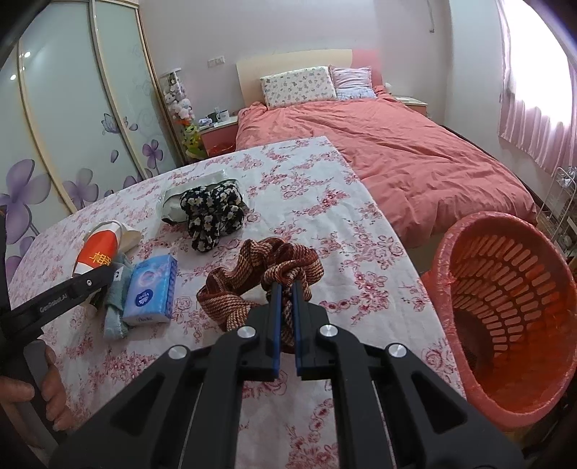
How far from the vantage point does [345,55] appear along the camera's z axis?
1658 mm

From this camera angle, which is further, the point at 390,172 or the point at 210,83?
the point at 210,83

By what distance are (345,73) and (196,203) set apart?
229.5 centimetres

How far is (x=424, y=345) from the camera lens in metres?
0.124

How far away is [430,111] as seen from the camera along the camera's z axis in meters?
2.134

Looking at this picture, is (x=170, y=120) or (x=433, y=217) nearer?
(x=433, y=217)

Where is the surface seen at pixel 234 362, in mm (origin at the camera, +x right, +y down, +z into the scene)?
(-17, 40, 61)

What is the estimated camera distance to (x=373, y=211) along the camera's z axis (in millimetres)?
235

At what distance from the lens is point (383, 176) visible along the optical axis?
2.376 feet

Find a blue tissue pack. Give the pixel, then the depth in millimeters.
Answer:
(152, 289), 178 millimeters

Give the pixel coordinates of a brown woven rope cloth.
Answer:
(260,274)

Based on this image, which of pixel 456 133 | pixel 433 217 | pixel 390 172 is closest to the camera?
pixel 433 217

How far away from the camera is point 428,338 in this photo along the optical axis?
127mm

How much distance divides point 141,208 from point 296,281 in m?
0.359

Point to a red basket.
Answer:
[505, 307]

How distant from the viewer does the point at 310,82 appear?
1.714 m

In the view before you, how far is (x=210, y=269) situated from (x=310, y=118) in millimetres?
1510

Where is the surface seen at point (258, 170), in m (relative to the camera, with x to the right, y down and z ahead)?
(-0.046, -0.106, 0.349)

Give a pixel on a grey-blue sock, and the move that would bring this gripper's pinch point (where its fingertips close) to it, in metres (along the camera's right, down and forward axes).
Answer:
(117, 310), offset (-0.165, 0.036, 0.030)

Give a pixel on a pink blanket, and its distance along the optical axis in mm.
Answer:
[397,155], 862 mm

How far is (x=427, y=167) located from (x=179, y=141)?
238.2 cm

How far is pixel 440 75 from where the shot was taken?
1.757 meters
